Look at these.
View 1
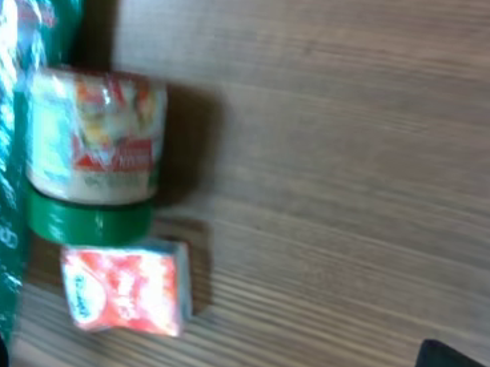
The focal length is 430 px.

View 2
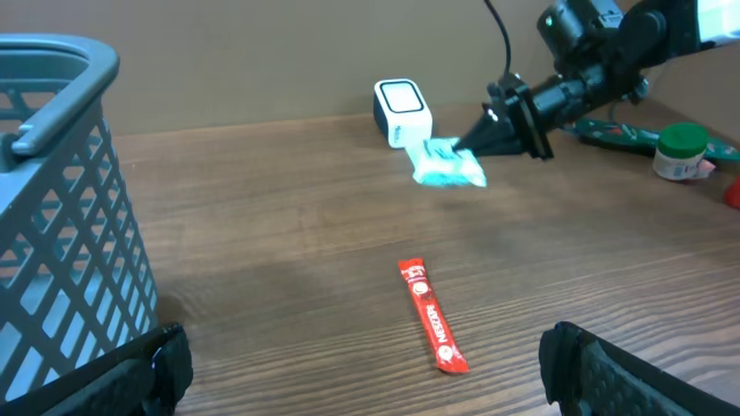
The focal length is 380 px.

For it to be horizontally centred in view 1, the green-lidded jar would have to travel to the right.
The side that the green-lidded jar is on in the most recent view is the right.
